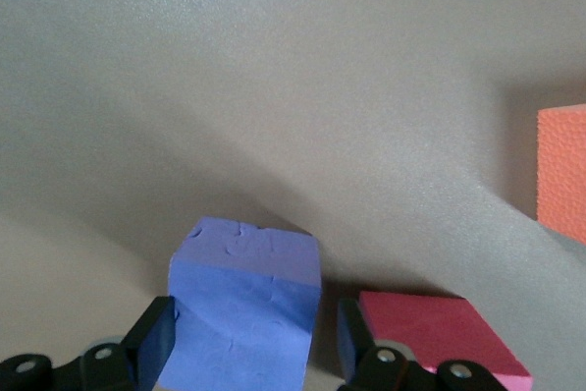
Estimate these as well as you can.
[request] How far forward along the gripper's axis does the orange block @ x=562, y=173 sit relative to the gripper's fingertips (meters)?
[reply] 0.016 meters.
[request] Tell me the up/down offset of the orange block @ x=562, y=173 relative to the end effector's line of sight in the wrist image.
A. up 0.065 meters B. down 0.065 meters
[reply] A
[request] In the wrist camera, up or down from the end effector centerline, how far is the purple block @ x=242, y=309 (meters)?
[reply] Up 0.012 meters.
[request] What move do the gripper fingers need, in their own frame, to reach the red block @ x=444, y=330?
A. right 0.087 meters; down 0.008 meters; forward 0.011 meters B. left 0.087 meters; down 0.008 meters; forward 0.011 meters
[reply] A
